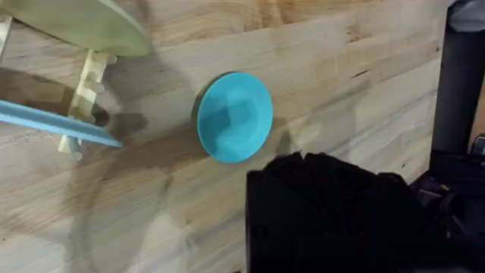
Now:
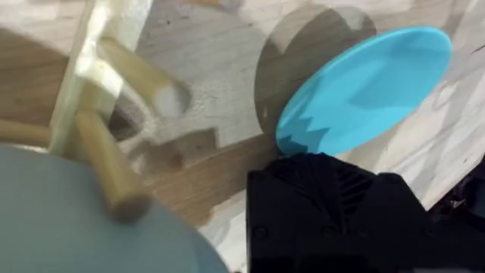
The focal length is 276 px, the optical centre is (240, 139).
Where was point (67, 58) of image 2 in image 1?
[73, 89]
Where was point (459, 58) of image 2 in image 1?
[339, 81]
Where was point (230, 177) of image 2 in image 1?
[164, 154]
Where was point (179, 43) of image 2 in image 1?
[123, 81]
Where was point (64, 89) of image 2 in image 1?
[71, 100]
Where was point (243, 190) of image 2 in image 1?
[175, 164]
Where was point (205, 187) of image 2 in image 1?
[148, 159]
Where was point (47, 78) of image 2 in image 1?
[65, 98]
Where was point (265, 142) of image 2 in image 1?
[184, 133]
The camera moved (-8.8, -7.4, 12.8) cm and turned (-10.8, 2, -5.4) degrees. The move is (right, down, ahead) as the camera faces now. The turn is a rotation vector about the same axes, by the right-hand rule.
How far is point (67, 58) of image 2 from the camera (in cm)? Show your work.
Match in image 1: (73, 89)
Lens distortion: small
Without the rotation = (73, 89) rotated by (10.8, -2, 5.4) degrees = (57, 13)
Disparity in y = 13 - 58 = -45 px
Pixels from centre = 13 - 139 = -126 px
Depth = (focal length · move down - pixels from centre · move ahead) / disparity = (276 · (-7.4) - (-126) · 12.8) / (-45) = (-2042.4 - (-1612.8)) / (-45) = -429.6 / (-45) = 9.5 cm
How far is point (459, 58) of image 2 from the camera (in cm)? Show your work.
Match in image 1: (339, 81)
Lens distortion: small
Without the rotation = (339, 81) rotated by (10.8, -2, 5.4) degrees = (341, 35)
Disparity in x = 341 - 459 = -118 px
Pixels from centre = 341 - 240 = 101 px
Depth = (focal length · move right - pixels from centre · move ahead) / disparity = (276 · (-8.8) - 101 · 12.8) / (-118) = (-2428.8 - 1292.8) / (-118) = -3721.6 / (-118) = 31.5 cm
